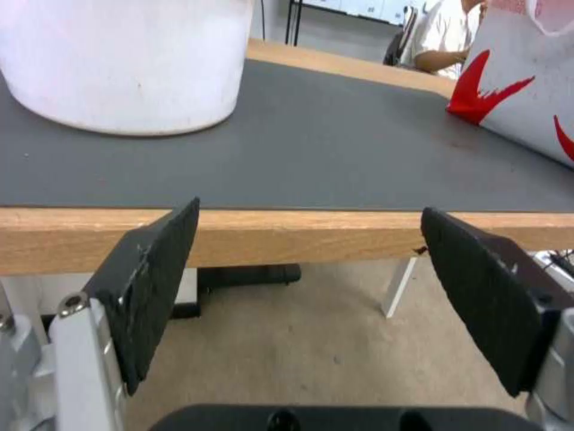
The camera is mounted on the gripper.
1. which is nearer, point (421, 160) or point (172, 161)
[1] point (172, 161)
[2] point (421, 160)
1
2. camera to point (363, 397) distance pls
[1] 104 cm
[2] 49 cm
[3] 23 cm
1
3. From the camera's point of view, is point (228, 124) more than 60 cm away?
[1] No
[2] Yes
1
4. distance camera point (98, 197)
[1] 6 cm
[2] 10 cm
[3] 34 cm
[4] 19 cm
4
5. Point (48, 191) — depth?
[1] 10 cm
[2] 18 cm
2
